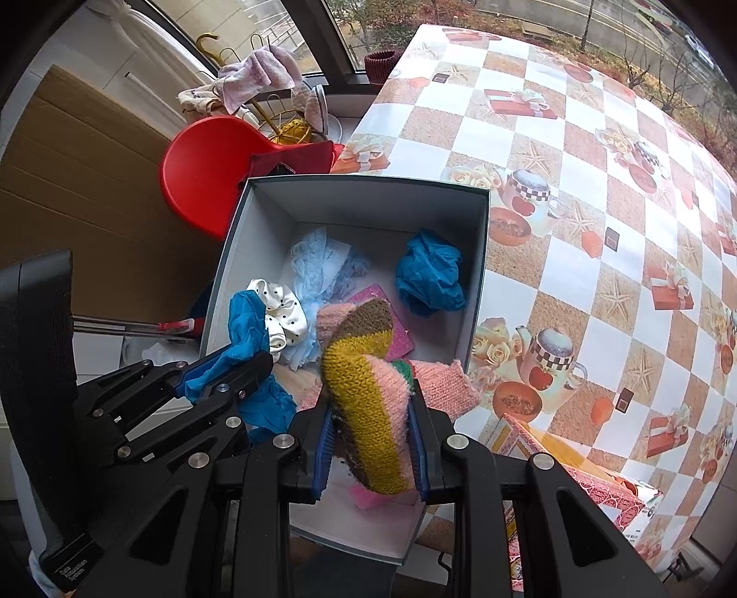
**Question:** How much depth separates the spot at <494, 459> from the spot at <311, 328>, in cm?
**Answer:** About 18.6 cm.

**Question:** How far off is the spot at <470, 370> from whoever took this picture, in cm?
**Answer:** It's 25.2 cm away.

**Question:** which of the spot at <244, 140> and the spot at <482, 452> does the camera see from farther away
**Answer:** The farther one is the spot at <244, 140>.

